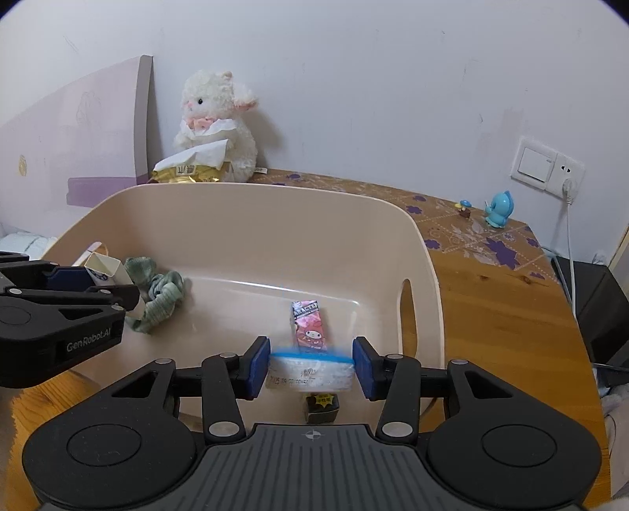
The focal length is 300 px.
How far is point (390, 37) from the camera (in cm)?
35.8
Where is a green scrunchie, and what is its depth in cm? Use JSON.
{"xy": [163, 293], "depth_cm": 26.5}
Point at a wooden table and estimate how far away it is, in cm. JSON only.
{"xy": [503, 315], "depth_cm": 30.3}
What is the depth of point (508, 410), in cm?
5.6
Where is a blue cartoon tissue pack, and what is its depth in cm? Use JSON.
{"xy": [311, 372], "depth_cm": 12.7}
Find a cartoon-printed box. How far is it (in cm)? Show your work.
Pixel: (311, 328)
Edges: (293, 328), (322, 323)
Apparent size = sqrt((322 - 293)**2 + (328 - 323)**2) = 29 px
Actual size ~ 2.6 cm
Depth = focal length * actual size / apparent size = 300 * 2.6 / 29 = 26.9 cm
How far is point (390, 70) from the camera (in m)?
0.399
